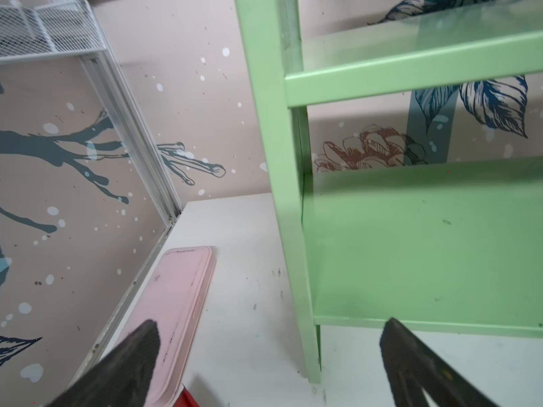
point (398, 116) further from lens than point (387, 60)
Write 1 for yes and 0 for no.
1

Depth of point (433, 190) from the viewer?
24.3 centimeters

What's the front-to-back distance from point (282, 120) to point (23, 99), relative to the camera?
20.7 centimeters

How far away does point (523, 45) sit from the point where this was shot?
6.9 centimeters

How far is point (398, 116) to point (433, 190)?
26.6 centimeters

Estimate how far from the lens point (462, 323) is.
14.4 centimeters

